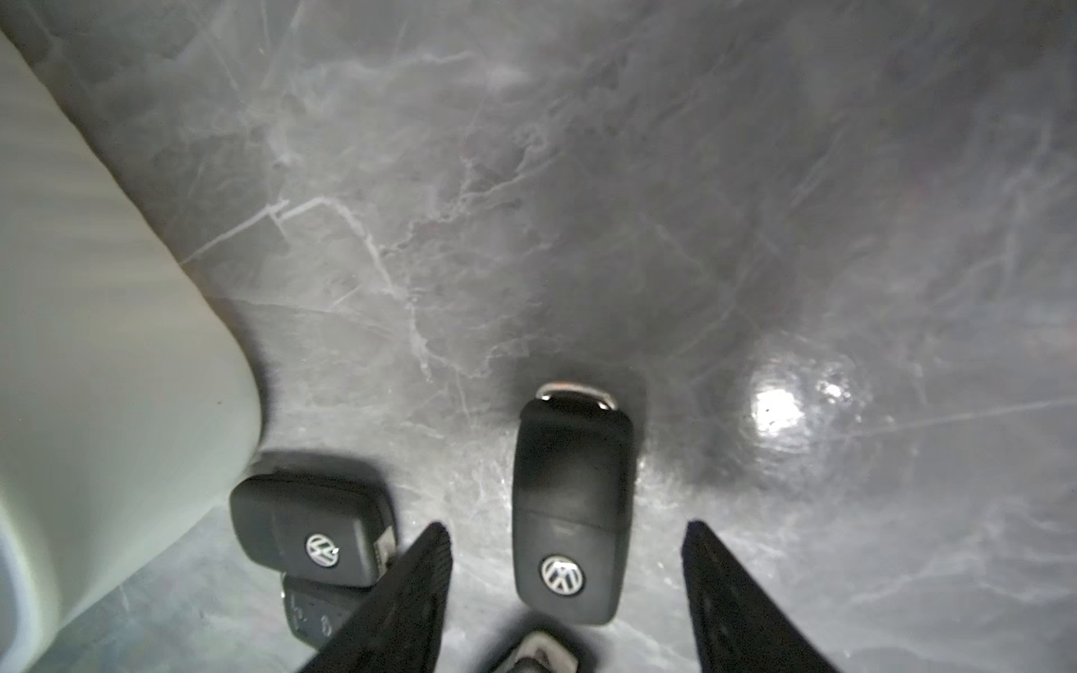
Q1. To grasp the black badged fob at pixel 574,468, what opening width is needed (mm)?
A1. ~32 mm

